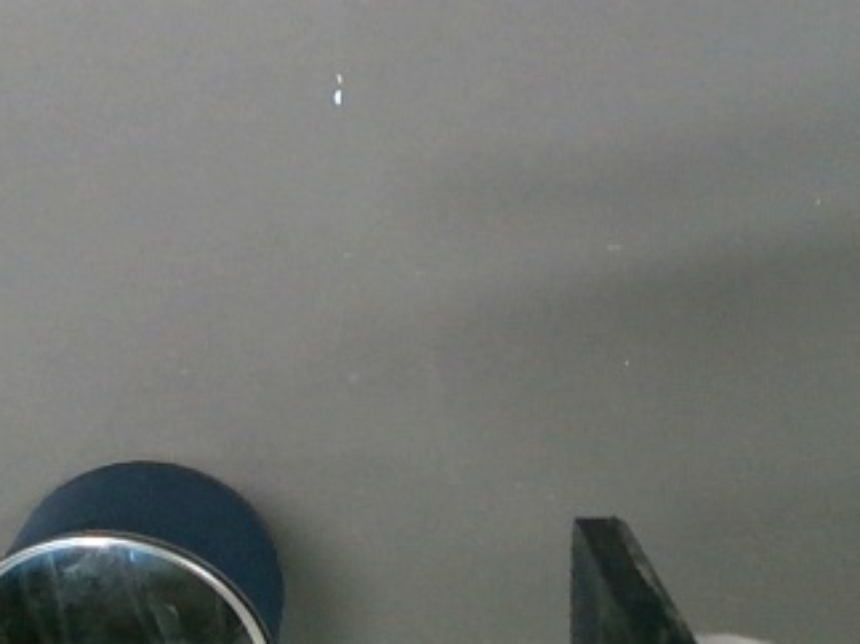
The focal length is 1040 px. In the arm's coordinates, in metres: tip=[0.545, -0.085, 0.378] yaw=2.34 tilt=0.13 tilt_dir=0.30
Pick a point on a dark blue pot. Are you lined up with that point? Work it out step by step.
Dark blue pot: pixel (147, 512)
Spot straight below the gripper: (360, 169)
Error right in the picture ≈ -0.112 m
Error up in the picture ≈ -0.170 m
Picture right, in the arm's axes = (cos(yaw), sin(yaw)) = (cos(2.34), sin(2.34)) = (-0.696, 0.718)
Picture up, in the arm's axes = (-sin(yaw), cos(yaw)) = (-0.718, -0.696)
Move = error right × picture right + error up × picture up = -0.112 × (-0.696, 0.718) + (-0.170) × (-0.718, -0.696) = (0.200, 0.038) m
New position = tip + move = (0.545, -0.085) + (0.200, 0.038) = (0.745, -0.047) m
Distance to move = √(0.200² + 0.038²) = 0.204 m
Lined up (within 0.02 m)? 0.204 ≥ 0.02, so no
